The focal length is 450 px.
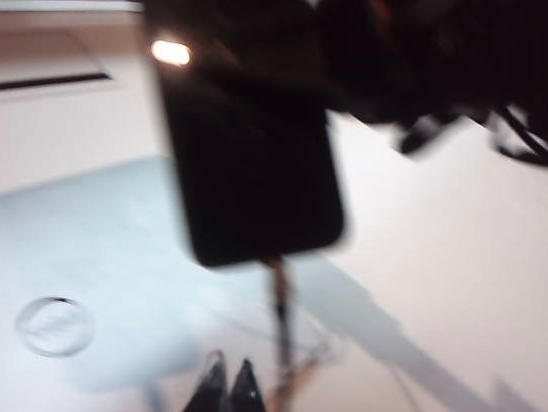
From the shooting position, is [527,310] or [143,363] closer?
[143,363]

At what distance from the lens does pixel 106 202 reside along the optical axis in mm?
372

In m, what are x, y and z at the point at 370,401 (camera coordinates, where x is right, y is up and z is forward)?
(0.076, -0.153, 0.364)

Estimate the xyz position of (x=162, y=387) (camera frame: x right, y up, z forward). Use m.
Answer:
(-0.070, -0.114, 0.292)

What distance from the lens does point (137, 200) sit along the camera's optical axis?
0.39 m

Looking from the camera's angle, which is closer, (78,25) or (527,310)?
(527,310)

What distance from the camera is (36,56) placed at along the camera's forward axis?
496 millimetres

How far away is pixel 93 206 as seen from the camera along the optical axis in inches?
14.38

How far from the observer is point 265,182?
0.651ft

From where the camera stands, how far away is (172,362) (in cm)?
30.6

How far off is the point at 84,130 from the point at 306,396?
0.32 m

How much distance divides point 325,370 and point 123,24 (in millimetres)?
509

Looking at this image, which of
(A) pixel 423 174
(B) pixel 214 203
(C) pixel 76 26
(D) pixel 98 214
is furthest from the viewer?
(A) pixel 423 174

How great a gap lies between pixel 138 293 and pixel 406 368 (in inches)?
9.30

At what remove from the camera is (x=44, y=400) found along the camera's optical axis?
0.26m

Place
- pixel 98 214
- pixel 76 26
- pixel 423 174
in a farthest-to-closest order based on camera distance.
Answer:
1. pixel 423 174
2. pixel 76 26
3. pixel 98 214

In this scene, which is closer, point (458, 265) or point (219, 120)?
point (219, 120)

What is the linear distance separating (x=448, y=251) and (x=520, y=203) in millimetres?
236

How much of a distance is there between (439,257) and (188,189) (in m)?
0.41

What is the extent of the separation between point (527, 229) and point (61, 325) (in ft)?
1.99

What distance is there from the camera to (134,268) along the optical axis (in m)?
0.34

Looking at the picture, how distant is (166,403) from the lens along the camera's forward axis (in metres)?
0.29

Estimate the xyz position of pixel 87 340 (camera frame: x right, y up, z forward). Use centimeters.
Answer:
(-11.8, -8.5, 29.4)
